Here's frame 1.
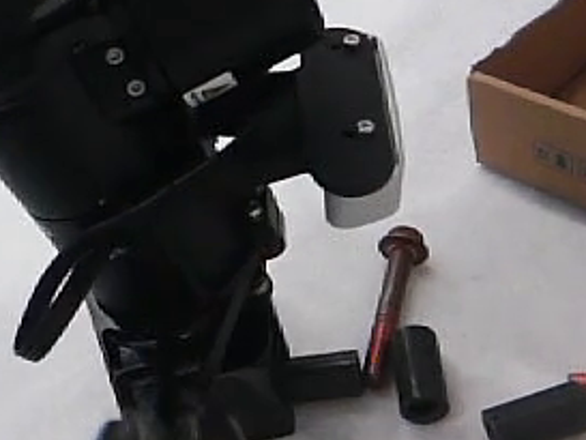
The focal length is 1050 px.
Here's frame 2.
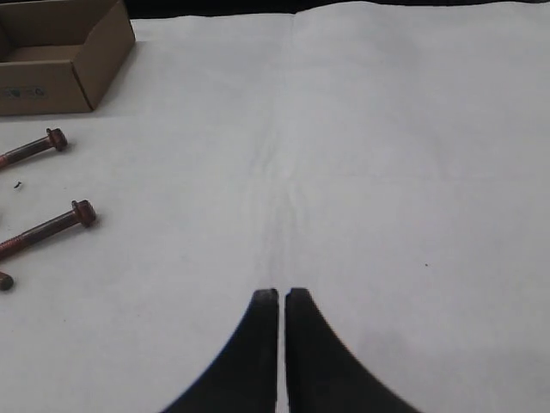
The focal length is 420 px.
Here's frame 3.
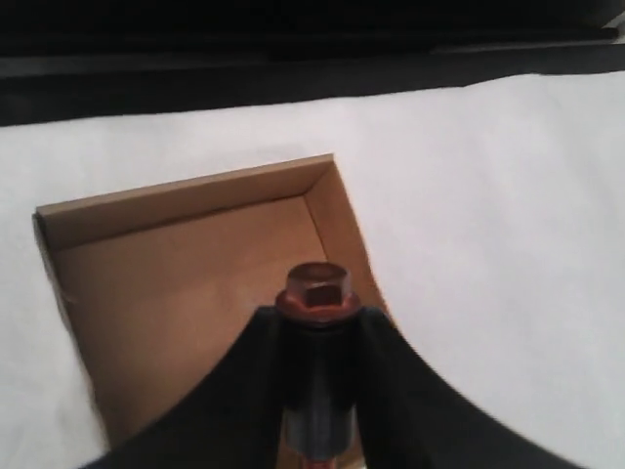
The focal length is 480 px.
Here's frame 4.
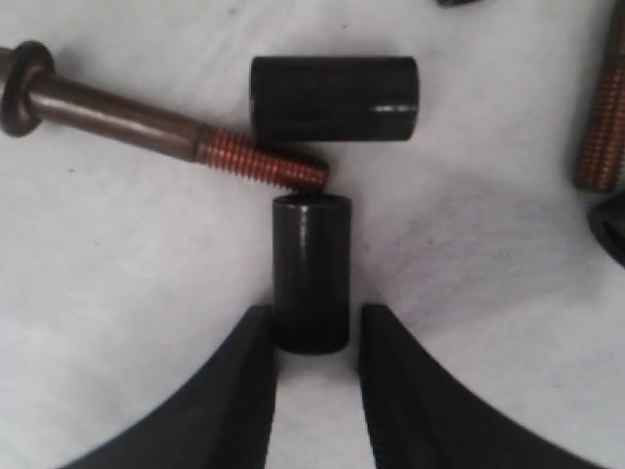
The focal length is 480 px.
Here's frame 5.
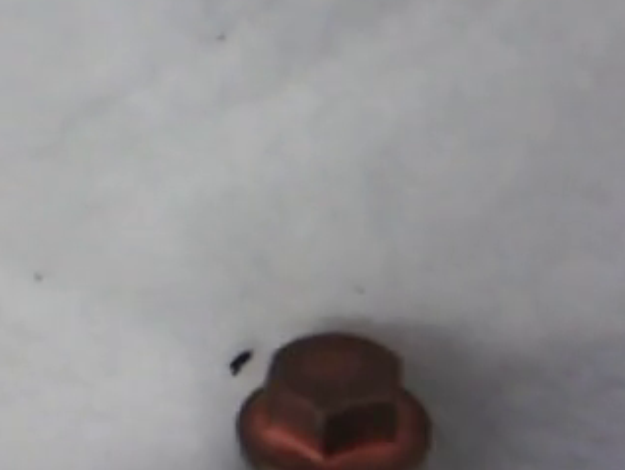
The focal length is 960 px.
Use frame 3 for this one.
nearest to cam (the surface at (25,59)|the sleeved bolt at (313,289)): The sleeved bolt at (313,289)
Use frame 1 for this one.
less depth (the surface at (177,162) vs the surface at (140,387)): The surface at (177,162)
